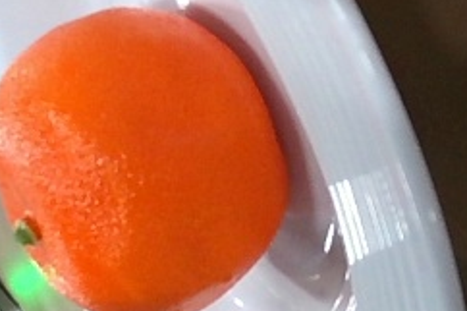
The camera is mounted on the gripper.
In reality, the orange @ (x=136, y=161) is 6.2 cm wide.
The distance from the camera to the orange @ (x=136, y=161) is 14.9 cm.
